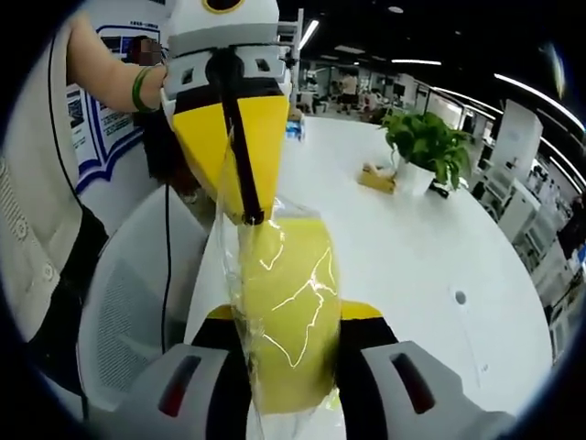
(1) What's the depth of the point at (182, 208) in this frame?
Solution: about 38.2 cm
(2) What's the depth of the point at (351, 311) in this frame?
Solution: about 8.4 cm
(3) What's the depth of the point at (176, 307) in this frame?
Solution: about 30.5 cm
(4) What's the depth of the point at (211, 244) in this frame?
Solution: about 42.1 cm
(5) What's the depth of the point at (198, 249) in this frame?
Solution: about 40.5 cm
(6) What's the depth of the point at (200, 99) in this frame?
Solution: about 6.8 cm
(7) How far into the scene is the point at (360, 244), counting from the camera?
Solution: about 44.7 cm
